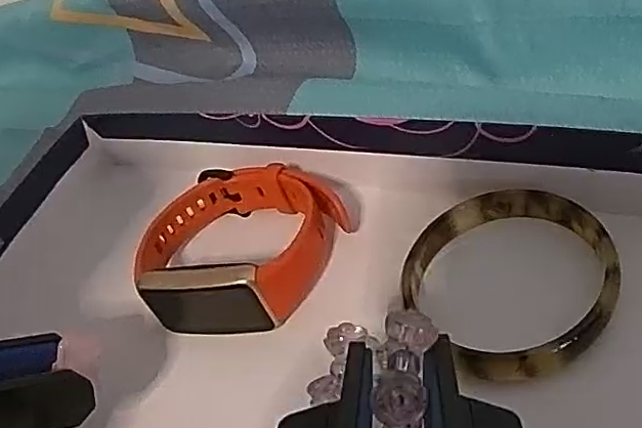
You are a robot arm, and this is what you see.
Operator: Someone facing the camera is told to glance toward the orange watch. With 12 o'clock straight ahead, should they glance nearer 9 o'clock or 3 o'clock?
A) 3 o'clock
B) 9 o'clock
Robot: A) 3 o'clock
Operator: Looking at a transparency of this image from the side where it reads correctly, is the orange watch to the left or right?
A) right
B) left
Robot: B) left
